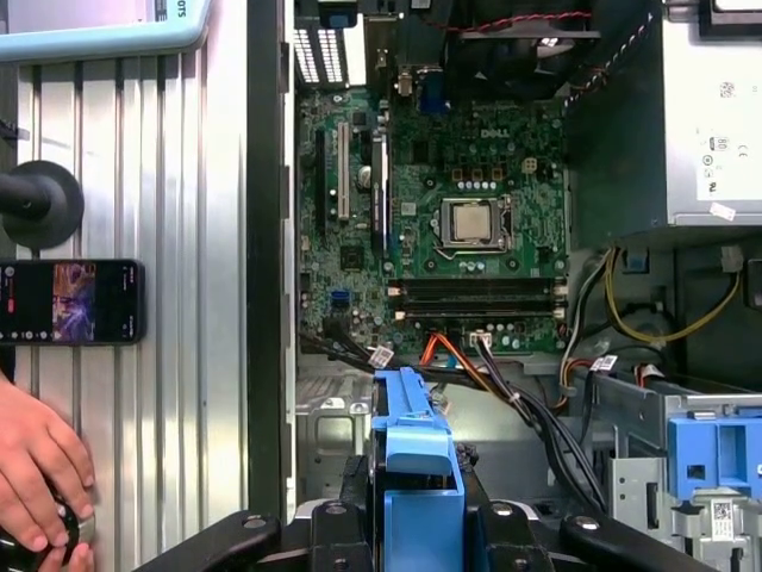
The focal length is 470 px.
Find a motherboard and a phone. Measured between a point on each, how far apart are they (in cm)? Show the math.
Motherboard: pixel (432, 213), depth ≈ 42.9 cm
Phone: pixel (56, 303), depth ≈ 42.9 cm
Gap across the image ≈ 35.5 cm
Depth gap = 42.9 − 42.9 = 0.0 cm
Distance = √(gap across the image² + depth gap²) = √(35.5² + 0.0²) = 35.5 cm
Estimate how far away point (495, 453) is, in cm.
44.2
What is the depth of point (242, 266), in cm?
44.2
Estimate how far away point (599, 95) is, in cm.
37.8
